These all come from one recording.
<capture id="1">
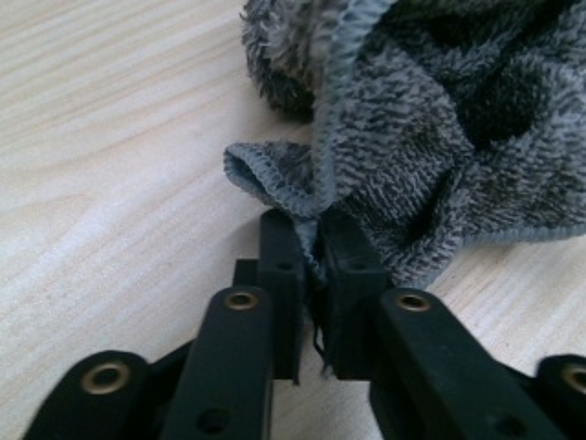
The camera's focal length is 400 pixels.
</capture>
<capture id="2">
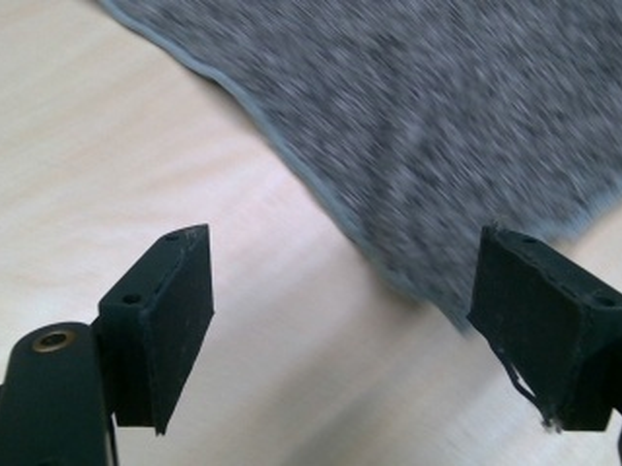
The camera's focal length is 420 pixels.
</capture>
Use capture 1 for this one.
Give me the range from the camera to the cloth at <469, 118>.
About 10.4 cm
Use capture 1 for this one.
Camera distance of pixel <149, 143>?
About 12.9 cm
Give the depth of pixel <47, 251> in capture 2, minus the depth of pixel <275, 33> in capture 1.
6.4 cm
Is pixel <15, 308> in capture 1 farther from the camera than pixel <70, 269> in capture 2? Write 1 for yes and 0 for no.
0
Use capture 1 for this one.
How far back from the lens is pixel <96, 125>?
About 13.0 cm
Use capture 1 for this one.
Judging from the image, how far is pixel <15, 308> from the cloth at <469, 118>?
About 12.9 cm
